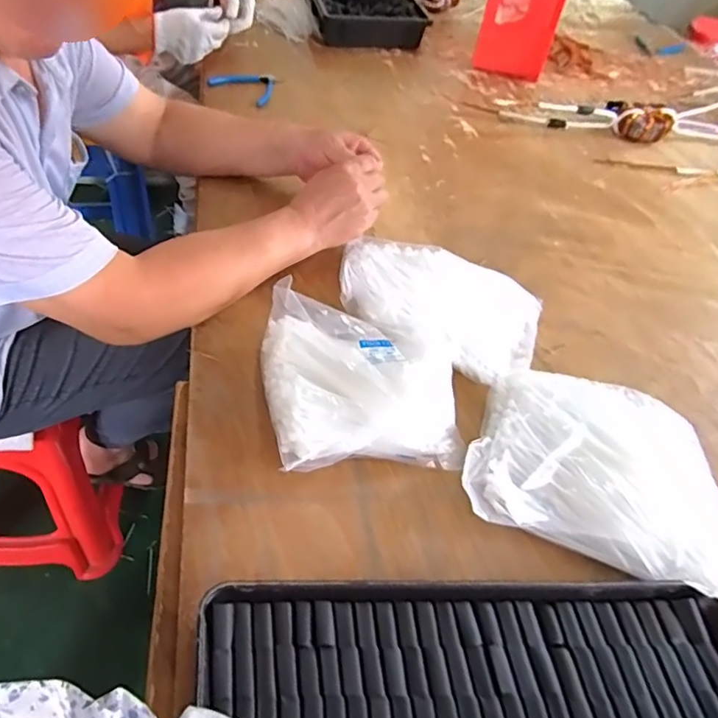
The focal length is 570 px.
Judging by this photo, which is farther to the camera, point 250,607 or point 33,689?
point 250,607

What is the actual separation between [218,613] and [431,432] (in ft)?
0.83

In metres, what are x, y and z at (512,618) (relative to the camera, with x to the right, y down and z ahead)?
(0.107, 0.193, 0.436)

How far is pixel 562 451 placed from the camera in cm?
53.2

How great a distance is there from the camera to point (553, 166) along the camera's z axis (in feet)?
3.36

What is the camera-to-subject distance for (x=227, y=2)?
3.790ft

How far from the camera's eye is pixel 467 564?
0.48 meters

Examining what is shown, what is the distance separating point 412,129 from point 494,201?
0.810 feet

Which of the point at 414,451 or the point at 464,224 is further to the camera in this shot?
the point at 464,224

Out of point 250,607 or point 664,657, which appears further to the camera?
point 664,657

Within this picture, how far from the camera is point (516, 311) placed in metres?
0.69

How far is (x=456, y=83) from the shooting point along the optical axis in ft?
4.09

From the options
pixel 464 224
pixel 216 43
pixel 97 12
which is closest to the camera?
pixel 97 12

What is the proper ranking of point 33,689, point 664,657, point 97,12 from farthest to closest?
point 97,12 > point 664,657 > point 33,689

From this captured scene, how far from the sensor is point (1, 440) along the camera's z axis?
0.76 metres

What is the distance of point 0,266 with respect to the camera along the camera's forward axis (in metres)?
0.46

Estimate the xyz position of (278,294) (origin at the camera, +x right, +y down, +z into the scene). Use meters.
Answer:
(-0.091, -0.066, 0.602)

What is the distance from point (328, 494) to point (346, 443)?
0.05 m

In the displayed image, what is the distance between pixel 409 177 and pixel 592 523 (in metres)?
0.61

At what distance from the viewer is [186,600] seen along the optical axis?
40.7cm

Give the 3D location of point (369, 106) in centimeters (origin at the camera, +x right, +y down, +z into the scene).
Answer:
(0.5, -47.2, 112.3)

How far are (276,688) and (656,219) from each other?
85.0 cm

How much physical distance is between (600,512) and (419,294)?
0.937ft
